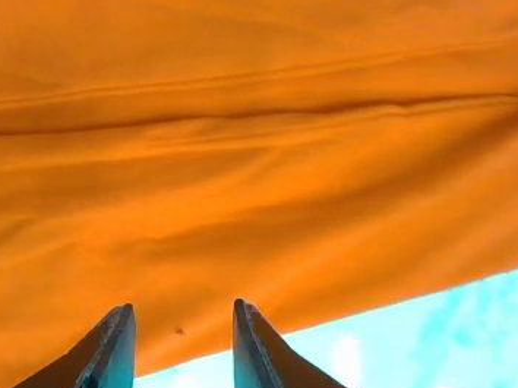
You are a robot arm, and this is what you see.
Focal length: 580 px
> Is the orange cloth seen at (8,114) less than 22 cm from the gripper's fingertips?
Yep
